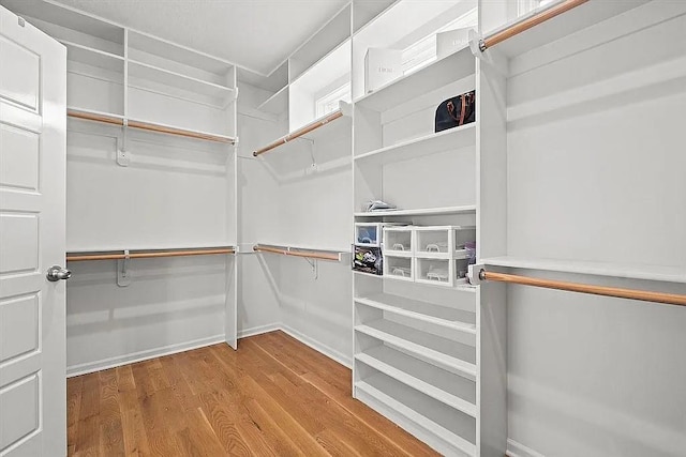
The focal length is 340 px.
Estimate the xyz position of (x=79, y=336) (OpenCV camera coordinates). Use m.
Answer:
(-1.99, 0.82, 2.54)

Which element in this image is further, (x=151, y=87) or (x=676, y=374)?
(x=151, y=87)

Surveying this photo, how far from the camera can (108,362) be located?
2.66 metres

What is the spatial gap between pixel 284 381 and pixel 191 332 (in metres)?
1.19

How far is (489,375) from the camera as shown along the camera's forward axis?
149cm

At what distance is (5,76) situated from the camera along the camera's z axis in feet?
4.68

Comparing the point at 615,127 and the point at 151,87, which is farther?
the point at 151,87

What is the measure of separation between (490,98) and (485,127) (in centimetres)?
14

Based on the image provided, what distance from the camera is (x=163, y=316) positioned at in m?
2.93

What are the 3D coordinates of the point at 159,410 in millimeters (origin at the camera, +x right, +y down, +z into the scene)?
(-1107, 1097, 2031)

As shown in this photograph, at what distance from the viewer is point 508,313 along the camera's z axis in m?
1.60

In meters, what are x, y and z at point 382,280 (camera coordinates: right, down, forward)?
(0.27, 0.36, 2.29)

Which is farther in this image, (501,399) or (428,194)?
(428,194)

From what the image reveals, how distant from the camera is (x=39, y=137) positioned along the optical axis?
5.16 feet

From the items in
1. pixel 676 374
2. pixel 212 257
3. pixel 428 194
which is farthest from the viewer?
pixel 212 257

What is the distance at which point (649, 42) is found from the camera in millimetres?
1195

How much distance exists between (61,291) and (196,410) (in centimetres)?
100

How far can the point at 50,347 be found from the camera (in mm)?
1594

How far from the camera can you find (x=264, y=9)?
231 centimetres

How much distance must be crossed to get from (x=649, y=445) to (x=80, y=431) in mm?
2609

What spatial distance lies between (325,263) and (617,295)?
214 cm

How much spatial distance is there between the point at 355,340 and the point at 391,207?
878mm

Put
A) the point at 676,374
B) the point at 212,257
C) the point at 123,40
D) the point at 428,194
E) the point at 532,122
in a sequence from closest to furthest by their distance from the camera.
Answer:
the point at 676,374, the point at 532,122, the point at 428,194, the point at 123,40, the point at 212,257
